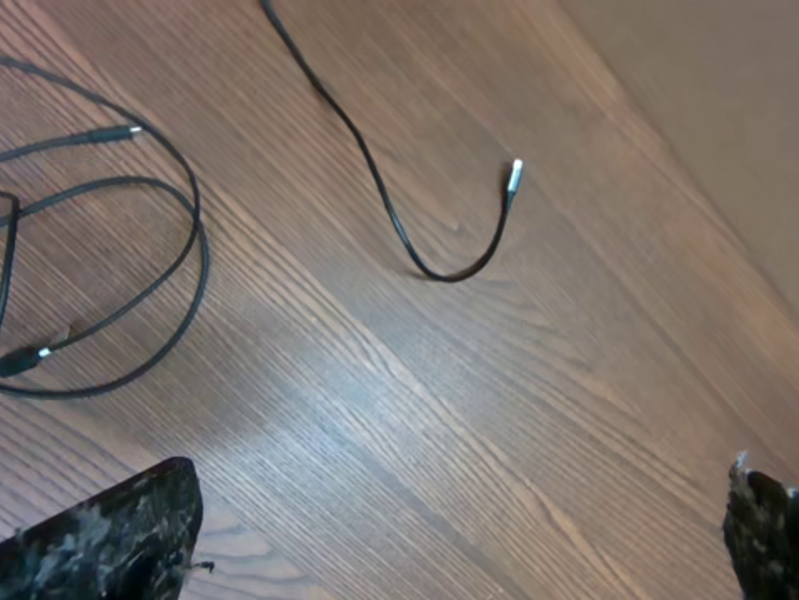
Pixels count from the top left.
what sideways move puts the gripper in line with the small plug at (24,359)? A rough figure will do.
Left: 27cm

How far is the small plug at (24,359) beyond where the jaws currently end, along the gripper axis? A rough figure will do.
20cm

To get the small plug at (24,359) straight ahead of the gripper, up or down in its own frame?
Down

